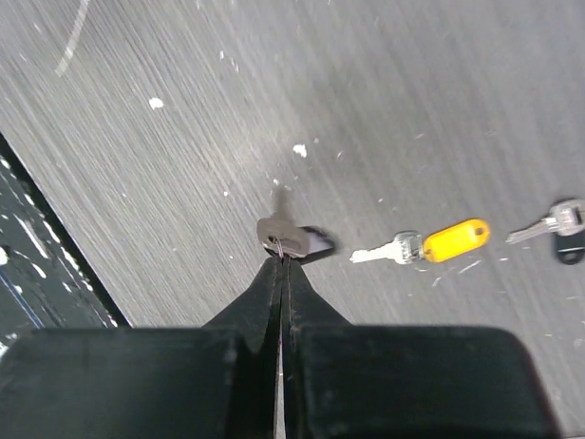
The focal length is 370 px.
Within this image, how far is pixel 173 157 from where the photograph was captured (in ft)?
0.881

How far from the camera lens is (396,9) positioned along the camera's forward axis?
0.781ft

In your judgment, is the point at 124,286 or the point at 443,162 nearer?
the point at 443,162

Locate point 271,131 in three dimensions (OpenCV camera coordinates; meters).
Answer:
(-0.015, -0.061, 0.261)

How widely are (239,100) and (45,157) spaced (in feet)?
0.502

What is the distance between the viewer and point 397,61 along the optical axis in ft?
0.807

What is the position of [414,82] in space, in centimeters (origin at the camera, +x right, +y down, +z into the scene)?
(8.1, -9.1, 24.9)

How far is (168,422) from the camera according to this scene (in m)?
0.029

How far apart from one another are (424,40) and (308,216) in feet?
0.458

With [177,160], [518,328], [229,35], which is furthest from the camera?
[518,328]

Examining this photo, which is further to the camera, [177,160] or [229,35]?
[177,160]

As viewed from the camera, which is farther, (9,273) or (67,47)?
(9,273)

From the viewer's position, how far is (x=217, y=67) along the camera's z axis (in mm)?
252

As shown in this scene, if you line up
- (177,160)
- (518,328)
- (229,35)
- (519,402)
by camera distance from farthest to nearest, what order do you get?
(518,328), (177,160), (229,35), (519,402)

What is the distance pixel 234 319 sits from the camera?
84 millimetres

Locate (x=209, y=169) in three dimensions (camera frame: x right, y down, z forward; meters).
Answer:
(-0.060, -0.036, 0.270)

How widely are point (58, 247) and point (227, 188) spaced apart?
14.6 centimetres

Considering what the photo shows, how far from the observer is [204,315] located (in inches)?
11.83

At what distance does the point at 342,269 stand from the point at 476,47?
0.576 ft

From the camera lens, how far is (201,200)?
276 millimetres

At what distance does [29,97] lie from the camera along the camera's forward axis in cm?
26.2

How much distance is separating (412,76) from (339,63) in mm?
49

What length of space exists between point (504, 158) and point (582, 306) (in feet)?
0.440
